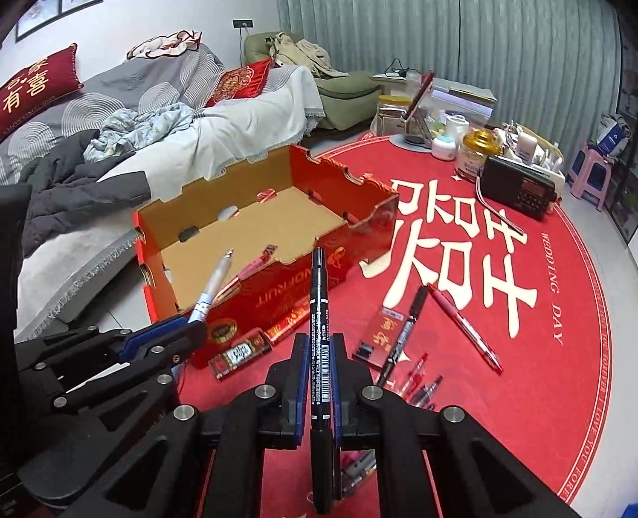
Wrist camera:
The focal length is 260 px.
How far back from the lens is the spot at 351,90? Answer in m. ~1.680 m
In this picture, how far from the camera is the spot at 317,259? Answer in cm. ~14.8 cm
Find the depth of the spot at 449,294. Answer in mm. ~292 mm
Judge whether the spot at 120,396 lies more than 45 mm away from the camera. yes
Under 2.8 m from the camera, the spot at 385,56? yes
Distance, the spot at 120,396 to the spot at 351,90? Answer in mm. ~2110 mm
